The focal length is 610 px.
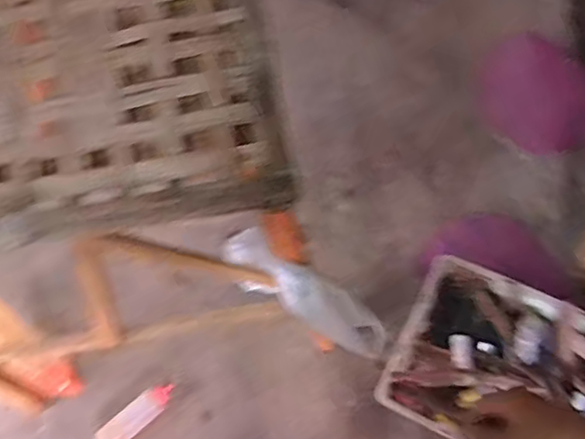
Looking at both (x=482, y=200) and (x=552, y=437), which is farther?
(x=482, y=200)

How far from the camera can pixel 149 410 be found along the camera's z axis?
1.386 m

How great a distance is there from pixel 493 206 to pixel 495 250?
0.110m

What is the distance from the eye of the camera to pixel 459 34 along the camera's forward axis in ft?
5.531

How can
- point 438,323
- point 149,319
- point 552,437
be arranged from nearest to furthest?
point 552,437
point 438,323
point 149,319

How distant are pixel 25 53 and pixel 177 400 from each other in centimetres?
98.5

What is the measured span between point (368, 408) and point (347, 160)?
621 millimetres

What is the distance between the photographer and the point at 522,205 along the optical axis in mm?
1477

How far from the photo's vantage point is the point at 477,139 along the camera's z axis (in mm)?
1622

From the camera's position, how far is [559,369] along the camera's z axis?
1201 millimetres

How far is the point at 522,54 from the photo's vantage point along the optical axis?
1503mm

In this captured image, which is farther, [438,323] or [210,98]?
[438,323]

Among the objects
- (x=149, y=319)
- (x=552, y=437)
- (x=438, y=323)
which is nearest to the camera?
(x=552, y=437)

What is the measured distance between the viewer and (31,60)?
22.85 inches

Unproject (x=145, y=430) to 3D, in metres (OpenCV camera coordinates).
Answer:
(-0.331, 0.477, 1.378)

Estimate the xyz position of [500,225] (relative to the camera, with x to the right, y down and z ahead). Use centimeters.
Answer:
(51.2, 1.5, 147.8)

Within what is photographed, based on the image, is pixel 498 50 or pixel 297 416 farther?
pixel 498 50

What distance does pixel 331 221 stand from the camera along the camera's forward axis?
1.585m

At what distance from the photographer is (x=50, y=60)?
57.8cm

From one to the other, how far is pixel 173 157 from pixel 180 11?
0.482ft

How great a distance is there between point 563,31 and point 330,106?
808 millimetres

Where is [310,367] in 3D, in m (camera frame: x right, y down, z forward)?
(0.043, 0.345, 1.409)

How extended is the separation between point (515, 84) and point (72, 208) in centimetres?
132.4
